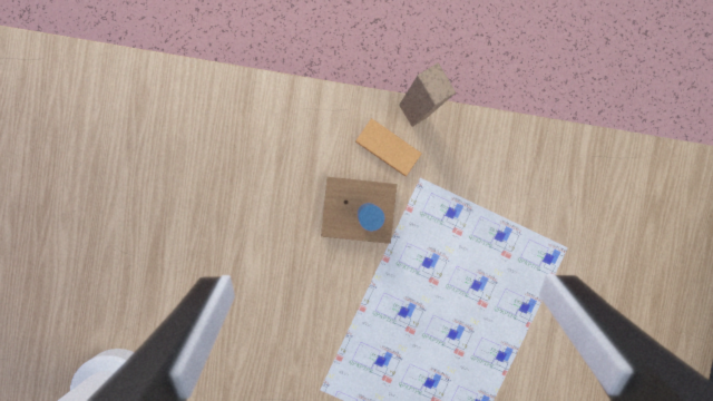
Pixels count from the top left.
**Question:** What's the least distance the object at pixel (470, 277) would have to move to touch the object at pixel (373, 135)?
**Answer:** 17 millimeters.

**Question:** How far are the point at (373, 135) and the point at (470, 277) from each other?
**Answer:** 217 millimeters.

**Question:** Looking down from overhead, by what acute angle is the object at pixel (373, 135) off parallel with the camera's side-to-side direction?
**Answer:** 34°.

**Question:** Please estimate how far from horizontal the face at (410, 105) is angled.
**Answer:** 90°.

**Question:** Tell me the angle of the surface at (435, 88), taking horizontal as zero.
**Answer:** 1°.

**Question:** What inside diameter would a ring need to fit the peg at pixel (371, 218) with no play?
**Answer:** 27 millimeters.

